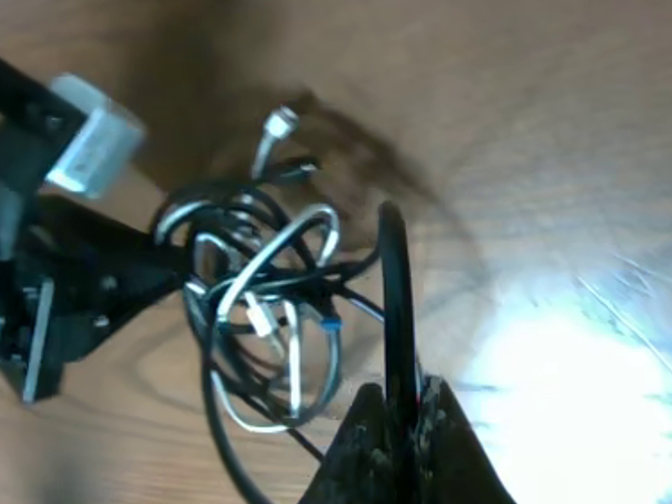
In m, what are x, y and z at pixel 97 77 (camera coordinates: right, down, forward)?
(-0.157, -0.116, 0.393)

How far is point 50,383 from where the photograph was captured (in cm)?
25.8

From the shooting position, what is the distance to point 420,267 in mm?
294

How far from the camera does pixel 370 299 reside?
1.023ft

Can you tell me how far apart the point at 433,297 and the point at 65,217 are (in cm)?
18.0

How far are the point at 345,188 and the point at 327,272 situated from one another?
0.156 feet

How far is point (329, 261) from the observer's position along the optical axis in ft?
1.01

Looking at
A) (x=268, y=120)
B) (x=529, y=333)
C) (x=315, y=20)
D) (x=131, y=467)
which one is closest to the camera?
(x=529, y=333)

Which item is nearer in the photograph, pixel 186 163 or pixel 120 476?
pixel 186 163

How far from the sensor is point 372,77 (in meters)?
0.29

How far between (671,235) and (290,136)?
19.6 centimetres

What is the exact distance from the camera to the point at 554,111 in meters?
0.24

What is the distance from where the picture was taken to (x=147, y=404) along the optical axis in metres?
0.44

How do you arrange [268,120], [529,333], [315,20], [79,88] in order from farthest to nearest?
[268,120]
[315,20]
[529,333]
[79,88]

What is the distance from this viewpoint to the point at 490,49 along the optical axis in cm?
25.2

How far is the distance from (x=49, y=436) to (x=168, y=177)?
0.917 ft

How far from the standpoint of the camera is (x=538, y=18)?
23.8 centimetres

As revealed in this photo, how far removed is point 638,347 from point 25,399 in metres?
0.26

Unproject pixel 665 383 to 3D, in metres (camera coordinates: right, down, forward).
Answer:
(0.143, 0.057, 0.241)

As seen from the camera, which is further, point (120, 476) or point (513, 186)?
point (120, 476)

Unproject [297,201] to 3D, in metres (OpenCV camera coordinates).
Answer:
(-0.021, -0.029, 0.327)

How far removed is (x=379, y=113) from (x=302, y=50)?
0.06m
